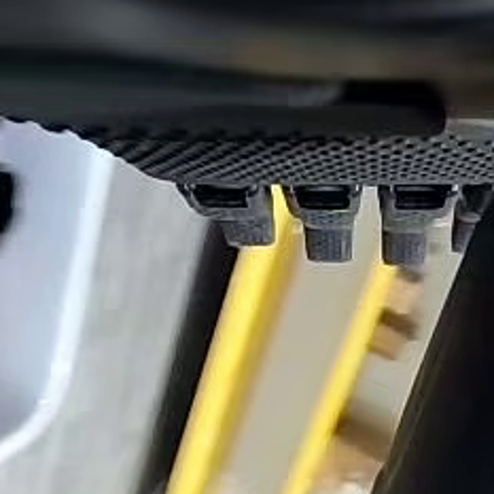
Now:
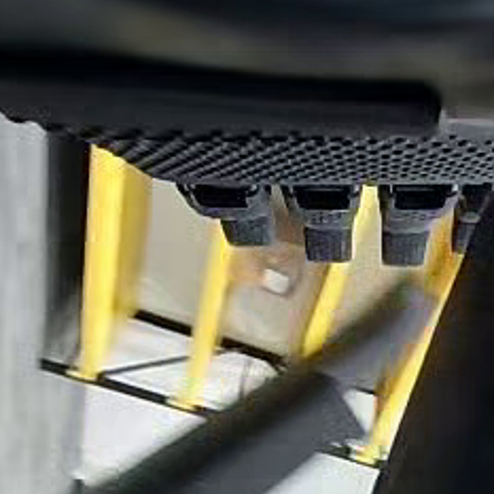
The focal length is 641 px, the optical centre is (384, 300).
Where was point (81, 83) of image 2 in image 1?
on the gripper
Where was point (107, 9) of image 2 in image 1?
on the gripper
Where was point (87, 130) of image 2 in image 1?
on the gripper
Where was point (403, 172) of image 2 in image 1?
on the gripper
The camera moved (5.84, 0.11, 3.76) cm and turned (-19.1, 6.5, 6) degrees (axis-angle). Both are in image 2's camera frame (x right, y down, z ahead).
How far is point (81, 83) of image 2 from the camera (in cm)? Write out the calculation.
Same point in image 1: it moves with the camera, so can't triangulate
Depth by eye ≈ 6.0 cm
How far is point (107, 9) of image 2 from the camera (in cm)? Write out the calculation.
Same point in image 1: it moves with the camera, so can't triangulate
Depth by eye ≈ 5.2 cm
